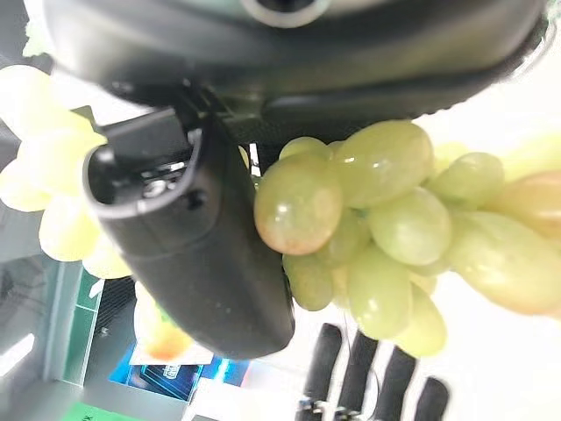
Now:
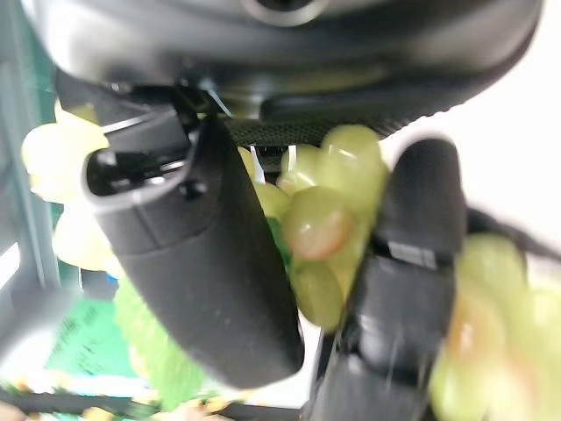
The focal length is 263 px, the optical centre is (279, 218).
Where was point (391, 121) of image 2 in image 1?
on the gripper
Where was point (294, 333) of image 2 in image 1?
on the gripper
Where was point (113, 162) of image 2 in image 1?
on the gripper
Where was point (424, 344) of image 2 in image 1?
out of view
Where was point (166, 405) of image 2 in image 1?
out of view
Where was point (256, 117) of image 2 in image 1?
on the gripper
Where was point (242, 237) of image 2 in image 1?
on the gripper
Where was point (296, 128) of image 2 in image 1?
on the gripper
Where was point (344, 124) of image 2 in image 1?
on the gripper
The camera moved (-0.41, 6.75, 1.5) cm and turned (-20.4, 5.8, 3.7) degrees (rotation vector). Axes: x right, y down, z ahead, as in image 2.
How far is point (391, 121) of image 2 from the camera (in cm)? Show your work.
In image 1: it moves with the camera, so can't triangulate
Depth: about 6.4 cm
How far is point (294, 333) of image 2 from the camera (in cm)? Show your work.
In image 1: it moves with the camera, so can't triangulate
Depth: about 8.4 cm
